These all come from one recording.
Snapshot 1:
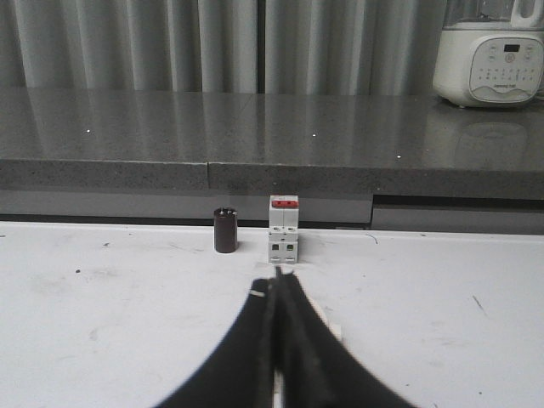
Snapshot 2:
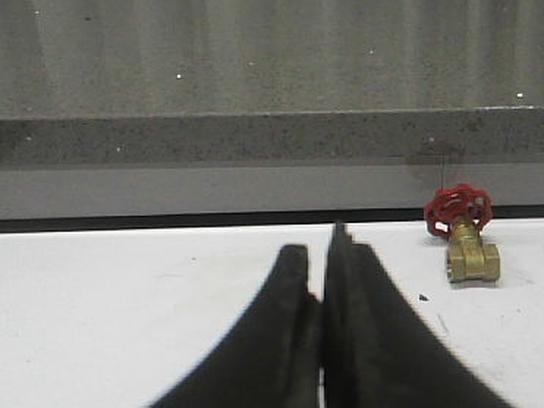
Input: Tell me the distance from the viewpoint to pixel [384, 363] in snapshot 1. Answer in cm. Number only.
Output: 36.1
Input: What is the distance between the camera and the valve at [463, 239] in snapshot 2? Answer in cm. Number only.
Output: 50.1
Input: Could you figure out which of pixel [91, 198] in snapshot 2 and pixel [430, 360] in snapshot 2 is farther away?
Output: pixel [91, 198] in snapshot 2
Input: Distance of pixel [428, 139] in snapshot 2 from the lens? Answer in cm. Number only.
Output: 55.8
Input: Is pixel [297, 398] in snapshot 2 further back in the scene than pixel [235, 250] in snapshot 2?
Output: nope
